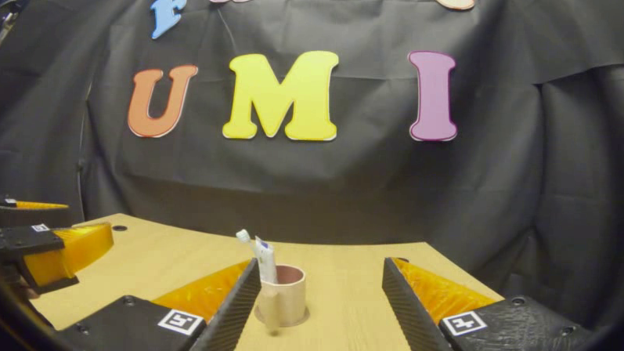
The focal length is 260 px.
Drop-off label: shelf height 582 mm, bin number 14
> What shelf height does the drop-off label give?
582 mm
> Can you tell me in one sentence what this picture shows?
A gripper with orange and black fingers is reaching toward a cup with a white tube in it on a wooden table, in front of a black cloth backdrop with colorful letters.
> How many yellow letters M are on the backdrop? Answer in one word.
One
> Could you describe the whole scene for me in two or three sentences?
A light wooden table stands in front of a dark, wrinkled cloth with large colorful letters on it. On the table is a pale cup holding a white tube with a cap. Orange and black gripper fingers with square black-and-white markers reach in from the bottom of the view.
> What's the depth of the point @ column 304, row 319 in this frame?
38.3 cm
